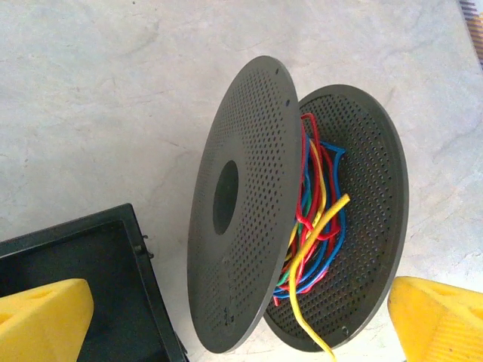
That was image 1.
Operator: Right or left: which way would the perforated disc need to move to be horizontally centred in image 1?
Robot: left
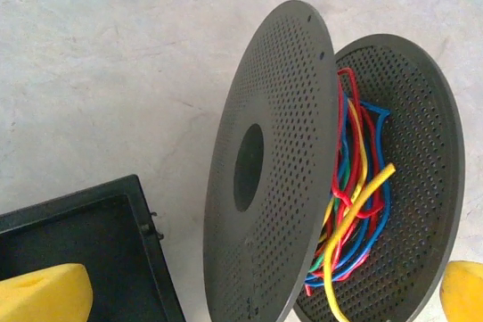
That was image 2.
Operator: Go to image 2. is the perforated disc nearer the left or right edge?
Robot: right
